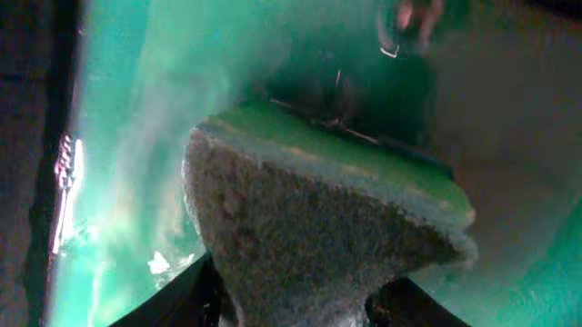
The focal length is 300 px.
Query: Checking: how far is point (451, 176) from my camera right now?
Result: About 8.3 cm.
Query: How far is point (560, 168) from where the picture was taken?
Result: About 7.8 cm.
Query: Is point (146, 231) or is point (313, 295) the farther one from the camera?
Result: Point (146, 231).
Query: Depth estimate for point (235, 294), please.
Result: About 7.5 cm.
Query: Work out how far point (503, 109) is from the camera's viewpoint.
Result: About 7.6 cm.
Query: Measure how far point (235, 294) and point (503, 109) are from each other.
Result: About 8.4 cm.
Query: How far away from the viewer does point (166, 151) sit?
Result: About 9.2 cm.
